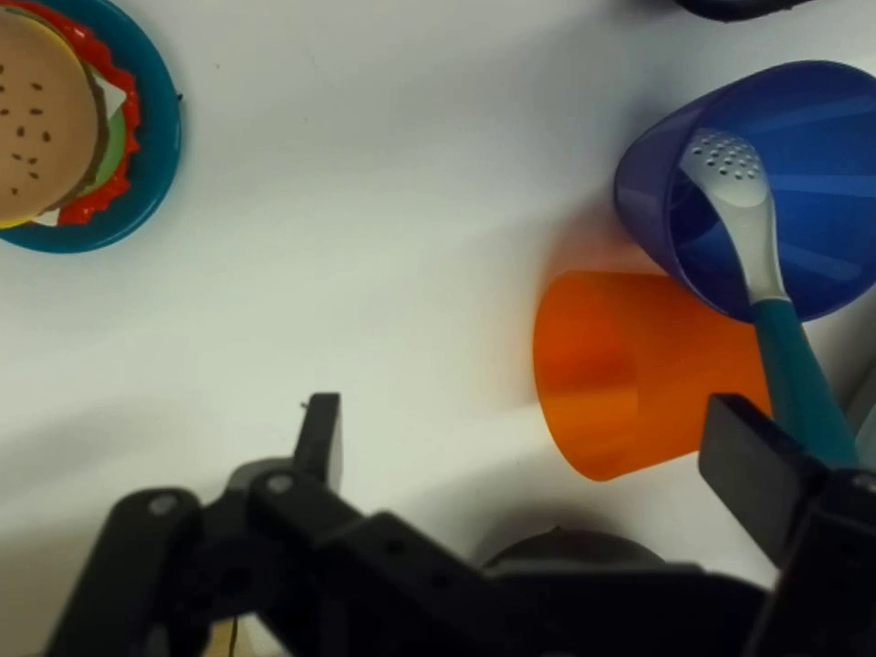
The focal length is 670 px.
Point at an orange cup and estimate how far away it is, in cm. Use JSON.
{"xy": [642, 364], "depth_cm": 22.0}
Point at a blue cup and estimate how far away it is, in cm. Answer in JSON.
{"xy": [853, 182], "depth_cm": 21.8}
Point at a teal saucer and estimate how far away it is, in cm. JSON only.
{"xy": [157, 155], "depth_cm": 25.2}
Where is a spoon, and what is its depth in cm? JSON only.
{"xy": [757, 247], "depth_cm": 21.5}
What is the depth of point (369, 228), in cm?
27.4
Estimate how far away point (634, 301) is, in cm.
23.1
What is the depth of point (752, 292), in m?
0.206
